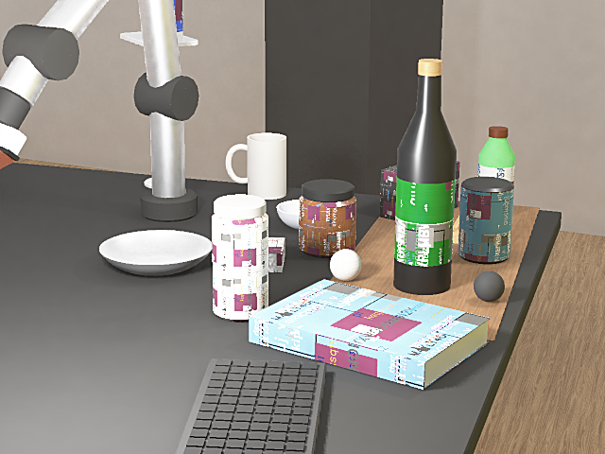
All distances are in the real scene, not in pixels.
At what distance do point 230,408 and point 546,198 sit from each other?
11.043 ft

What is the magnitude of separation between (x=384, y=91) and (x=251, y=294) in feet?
4.83

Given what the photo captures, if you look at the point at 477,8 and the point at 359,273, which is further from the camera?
the point at 477,8

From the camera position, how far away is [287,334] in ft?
4.60

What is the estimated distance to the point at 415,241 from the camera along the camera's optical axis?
157.6 centimetres

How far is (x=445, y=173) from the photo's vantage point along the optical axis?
1.55 metres

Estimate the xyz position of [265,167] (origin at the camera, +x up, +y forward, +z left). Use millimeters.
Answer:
(97, 2017, 62)

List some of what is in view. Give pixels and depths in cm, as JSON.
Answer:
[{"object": "can", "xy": [485, 219], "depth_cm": 169.4}, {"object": "mug", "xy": [263, 165], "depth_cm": 201.6}]

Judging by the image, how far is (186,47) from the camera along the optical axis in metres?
4.92

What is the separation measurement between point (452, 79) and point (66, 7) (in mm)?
2981

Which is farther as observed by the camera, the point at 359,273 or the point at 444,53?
the point at 444,53

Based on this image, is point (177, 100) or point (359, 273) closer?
point (359, 273)

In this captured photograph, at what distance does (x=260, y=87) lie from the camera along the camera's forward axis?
190.10 inches

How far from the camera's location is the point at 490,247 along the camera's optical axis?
1705 mm

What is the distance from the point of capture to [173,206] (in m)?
1.90

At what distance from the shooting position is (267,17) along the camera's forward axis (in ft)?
9.06

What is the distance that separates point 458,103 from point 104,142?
5.232ft

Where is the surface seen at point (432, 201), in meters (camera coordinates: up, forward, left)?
(0.032, 1.558, -0.166)
